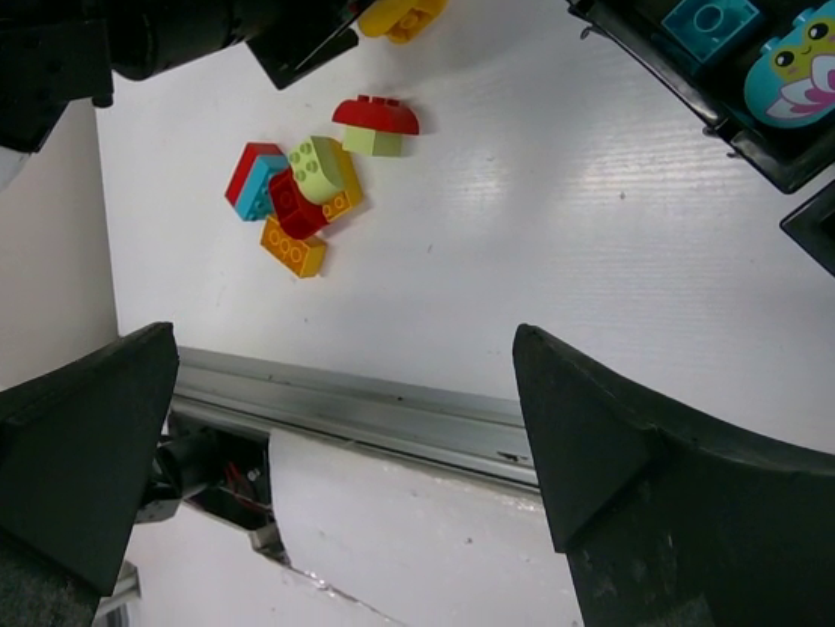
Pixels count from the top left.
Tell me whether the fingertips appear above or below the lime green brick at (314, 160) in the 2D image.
In the 2D image, the fingertips are below the lime green brick at (314, 160).
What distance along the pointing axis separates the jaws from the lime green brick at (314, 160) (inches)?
11.1 inches in the pointing direction.
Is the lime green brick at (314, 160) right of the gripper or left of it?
Easy: left.
